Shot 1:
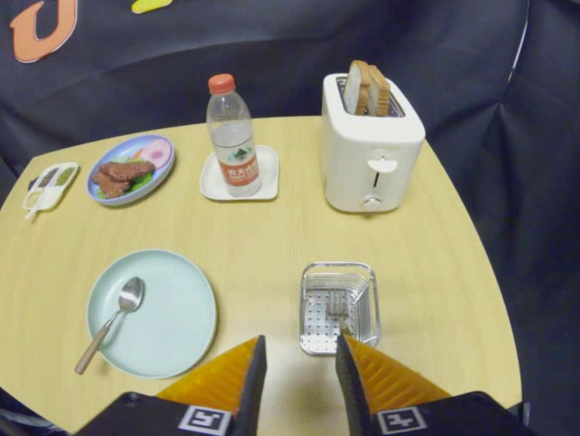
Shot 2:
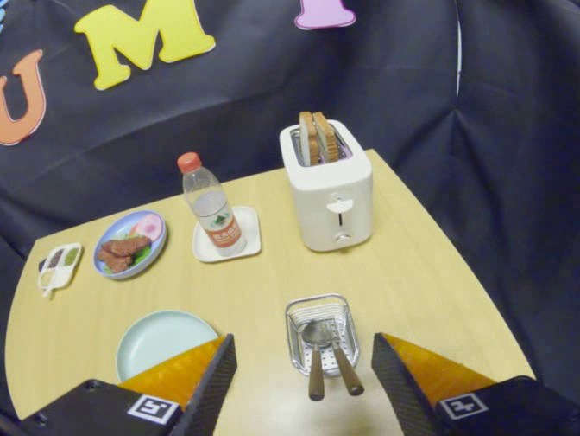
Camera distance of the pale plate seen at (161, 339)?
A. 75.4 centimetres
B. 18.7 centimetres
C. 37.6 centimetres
C
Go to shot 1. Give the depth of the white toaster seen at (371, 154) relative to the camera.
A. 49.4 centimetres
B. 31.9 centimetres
B
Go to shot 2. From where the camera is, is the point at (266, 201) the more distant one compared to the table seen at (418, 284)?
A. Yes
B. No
A
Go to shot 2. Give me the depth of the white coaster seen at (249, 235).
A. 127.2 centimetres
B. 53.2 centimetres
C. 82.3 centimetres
B
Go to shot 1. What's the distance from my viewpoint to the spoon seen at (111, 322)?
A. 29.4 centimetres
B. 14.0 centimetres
A
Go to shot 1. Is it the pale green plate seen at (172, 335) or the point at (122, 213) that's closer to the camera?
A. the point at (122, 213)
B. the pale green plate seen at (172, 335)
B
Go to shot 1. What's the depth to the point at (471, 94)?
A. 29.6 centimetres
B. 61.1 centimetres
B
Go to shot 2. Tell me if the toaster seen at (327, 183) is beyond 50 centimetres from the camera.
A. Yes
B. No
B
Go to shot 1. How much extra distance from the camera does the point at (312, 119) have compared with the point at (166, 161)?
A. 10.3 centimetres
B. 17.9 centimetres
A
